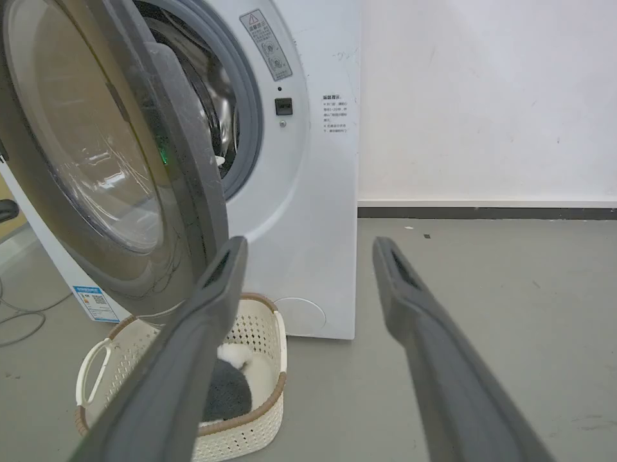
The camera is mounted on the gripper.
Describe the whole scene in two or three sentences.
A white front-loading washing machine stands on a grey floor with its round door swung open. Below the door is a cream perforated basket with a brown rim, holding dark grey and white soft items. Two grey gripper fingers reach in from the bottom of the view, and a plain white wall with a dark strip along its base is on the right.

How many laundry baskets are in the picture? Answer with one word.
One

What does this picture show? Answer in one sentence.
A gripper's two fingers point toward a white front-loading washing machine with its door open and a cream basket on the floor in front of it.

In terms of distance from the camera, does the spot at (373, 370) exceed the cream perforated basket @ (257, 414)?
yes

